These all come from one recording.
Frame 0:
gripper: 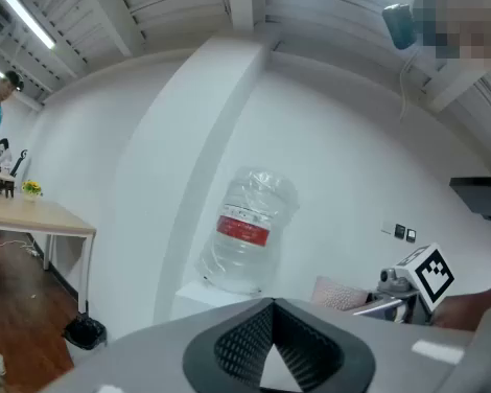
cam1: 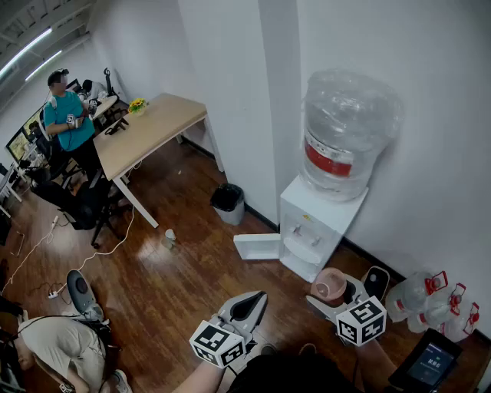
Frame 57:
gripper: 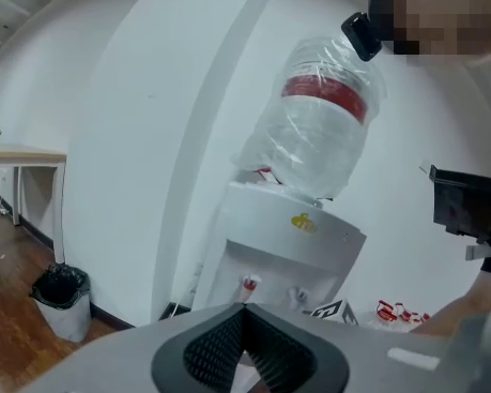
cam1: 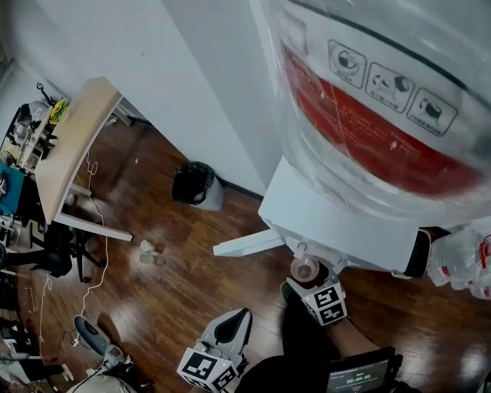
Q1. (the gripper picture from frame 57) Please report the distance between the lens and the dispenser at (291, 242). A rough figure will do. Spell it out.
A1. twenty-seven centimetres

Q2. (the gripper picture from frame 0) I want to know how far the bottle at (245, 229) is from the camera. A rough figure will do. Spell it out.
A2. fifty centimetres

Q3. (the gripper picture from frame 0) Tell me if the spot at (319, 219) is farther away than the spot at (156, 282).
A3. yes

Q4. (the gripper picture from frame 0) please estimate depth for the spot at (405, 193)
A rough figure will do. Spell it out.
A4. ninety centimetres

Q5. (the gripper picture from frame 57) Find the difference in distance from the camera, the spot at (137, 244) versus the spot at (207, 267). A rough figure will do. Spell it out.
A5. nineteen centimetres

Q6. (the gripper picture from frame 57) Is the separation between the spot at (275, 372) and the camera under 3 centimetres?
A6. no

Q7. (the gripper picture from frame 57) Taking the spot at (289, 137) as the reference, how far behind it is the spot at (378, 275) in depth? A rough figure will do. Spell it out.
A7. thirty-nine centimetres

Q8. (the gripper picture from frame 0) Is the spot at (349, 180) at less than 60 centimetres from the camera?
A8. no

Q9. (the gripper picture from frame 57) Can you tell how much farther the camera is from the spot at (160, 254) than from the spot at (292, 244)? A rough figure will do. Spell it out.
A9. twenty-three centimetres

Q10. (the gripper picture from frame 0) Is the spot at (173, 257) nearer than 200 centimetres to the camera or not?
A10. yes

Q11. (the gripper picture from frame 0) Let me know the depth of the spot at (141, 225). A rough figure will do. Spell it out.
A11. seventy-three centimetres

